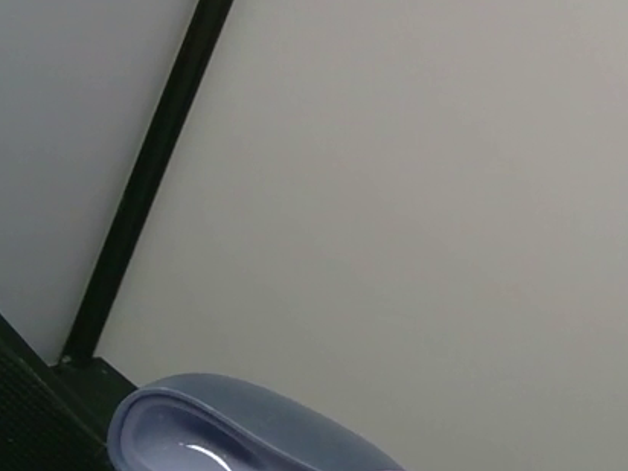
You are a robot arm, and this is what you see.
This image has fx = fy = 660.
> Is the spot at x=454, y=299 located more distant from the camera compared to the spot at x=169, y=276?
no
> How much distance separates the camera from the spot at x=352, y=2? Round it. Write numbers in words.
seventy-six centimetres
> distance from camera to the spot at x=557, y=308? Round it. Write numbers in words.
sixty-five centimetres
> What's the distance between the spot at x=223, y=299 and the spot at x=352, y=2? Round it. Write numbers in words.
forty-one centimetres
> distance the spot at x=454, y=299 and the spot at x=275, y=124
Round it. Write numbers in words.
thirty-one centimetres
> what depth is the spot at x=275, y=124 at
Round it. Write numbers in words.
eighty-three centimetres
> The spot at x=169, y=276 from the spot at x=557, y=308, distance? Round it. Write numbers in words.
fifty-two centimetres
